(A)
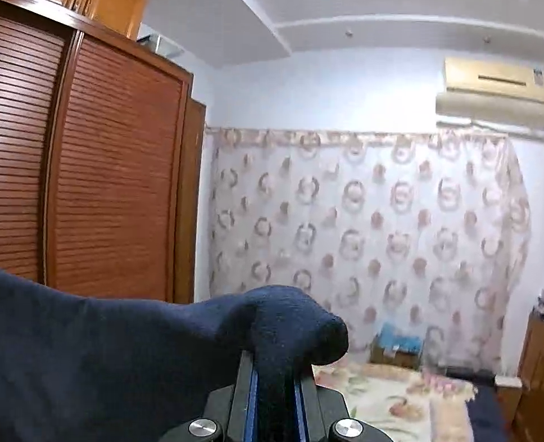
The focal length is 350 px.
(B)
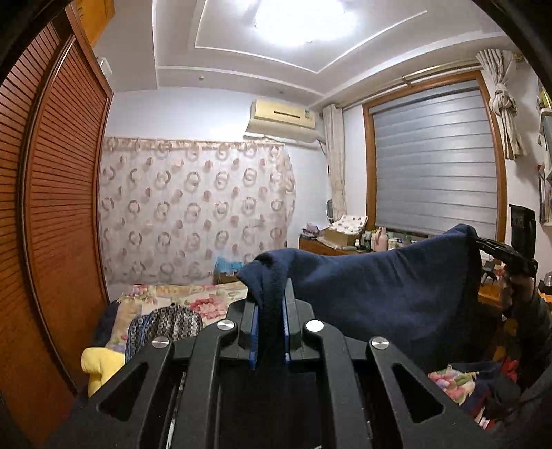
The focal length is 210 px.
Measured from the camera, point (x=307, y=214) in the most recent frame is 2.50 m away.
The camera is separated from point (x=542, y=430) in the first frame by 1.17 m.
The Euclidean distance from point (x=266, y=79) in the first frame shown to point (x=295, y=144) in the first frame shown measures 0.60 m.
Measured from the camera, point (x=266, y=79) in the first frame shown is 2.48 m away.
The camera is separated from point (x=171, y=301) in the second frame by 1.21 m.
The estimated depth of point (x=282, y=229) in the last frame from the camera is 2.38 m.
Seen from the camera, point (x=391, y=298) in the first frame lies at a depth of 2.05 m.
